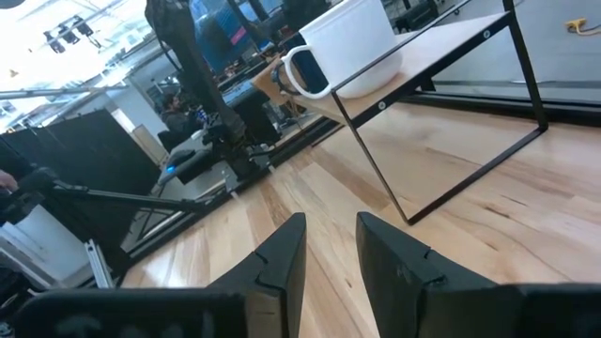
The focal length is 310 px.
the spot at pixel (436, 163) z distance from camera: 41.4 centimeters.
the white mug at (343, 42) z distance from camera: 29.6 centimeters.
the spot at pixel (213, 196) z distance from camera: 72.7 centimeters.
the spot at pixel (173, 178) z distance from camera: 105.2 centimeters.
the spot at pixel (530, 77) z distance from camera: 34.3 centimeters.
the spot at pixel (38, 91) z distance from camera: 344.6 centimeters.
